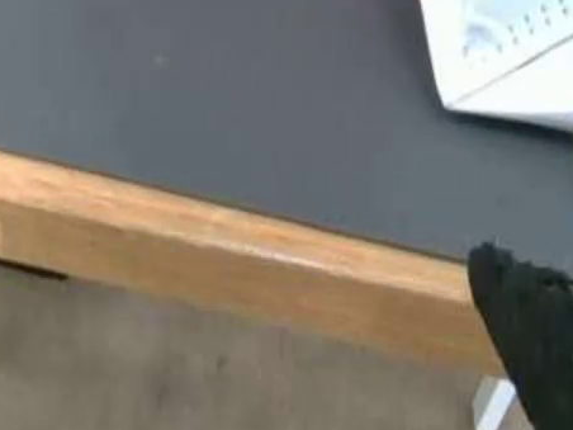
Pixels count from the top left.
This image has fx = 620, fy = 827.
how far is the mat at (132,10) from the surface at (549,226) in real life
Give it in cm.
About 17.9 cm, straight-line.
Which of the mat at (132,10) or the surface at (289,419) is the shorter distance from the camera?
The nearer one is the mat at (132,10).
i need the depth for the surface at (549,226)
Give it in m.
It's roughly 0.225 m from the lens.
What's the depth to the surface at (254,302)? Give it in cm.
About 21.3 cm from the camera.
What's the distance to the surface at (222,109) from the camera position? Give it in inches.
About 9.5 in from the camera.
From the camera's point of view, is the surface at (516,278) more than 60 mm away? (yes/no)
yes
